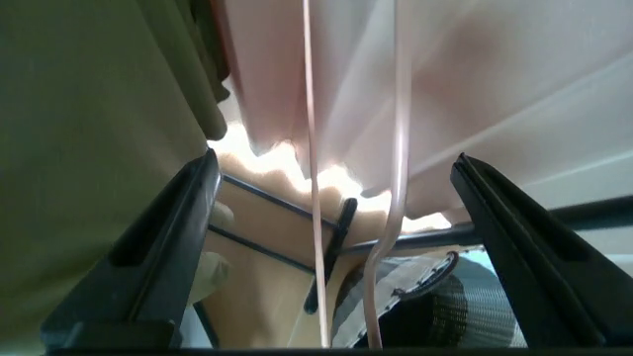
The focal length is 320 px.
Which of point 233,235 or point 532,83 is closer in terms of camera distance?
point 532,83

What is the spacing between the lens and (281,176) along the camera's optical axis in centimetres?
99.5

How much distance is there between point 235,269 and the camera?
0.968m

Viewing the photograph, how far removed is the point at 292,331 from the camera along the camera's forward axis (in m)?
0.965

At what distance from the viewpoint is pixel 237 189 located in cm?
98.8

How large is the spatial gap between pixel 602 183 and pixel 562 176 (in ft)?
0.176

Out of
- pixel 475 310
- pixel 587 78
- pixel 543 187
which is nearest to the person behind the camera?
pixel 587 78

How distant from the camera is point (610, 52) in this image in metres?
0.293

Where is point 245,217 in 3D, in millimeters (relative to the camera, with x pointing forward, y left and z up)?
(977, 211, -114)

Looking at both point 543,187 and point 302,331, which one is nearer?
point 543,187

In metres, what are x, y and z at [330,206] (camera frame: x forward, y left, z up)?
(1.035, -0.051, -0.086)

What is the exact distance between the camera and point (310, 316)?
0.983 m

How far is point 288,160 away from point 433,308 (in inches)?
24.79

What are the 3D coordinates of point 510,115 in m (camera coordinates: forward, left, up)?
(0.427, -0.263, 0.087)

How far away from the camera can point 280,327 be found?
3.142 ft

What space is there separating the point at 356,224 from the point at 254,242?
1.062 feet

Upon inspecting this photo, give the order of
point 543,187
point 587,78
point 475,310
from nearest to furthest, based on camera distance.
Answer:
point 587,78, point 543,187, point 475,310

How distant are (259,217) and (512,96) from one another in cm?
75.0

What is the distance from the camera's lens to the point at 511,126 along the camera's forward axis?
0.448m

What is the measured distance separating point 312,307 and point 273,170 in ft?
1.438

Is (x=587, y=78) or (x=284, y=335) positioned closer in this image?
(x=587, y=78)

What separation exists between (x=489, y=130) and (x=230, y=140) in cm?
73.6

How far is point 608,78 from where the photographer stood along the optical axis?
31.8 cm
